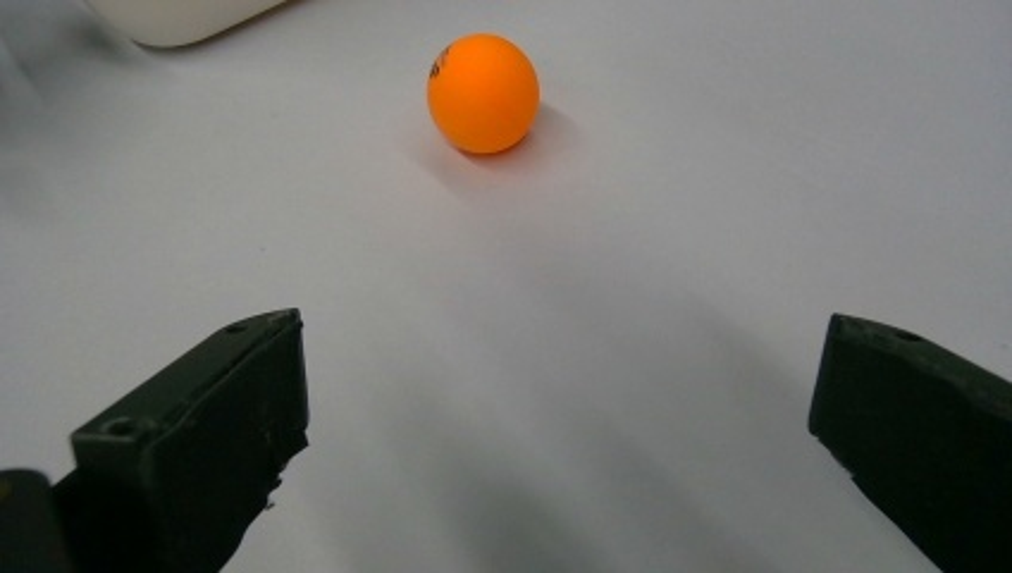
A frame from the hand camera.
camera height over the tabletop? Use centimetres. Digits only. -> 13.6
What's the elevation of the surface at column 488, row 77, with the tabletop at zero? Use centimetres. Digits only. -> 3.3
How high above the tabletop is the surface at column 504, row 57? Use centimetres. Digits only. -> 3.4
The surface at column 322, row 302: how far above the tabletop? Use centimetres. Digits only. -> 0.0
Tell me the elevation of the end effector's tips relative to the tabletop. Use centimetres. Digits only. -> 3.8
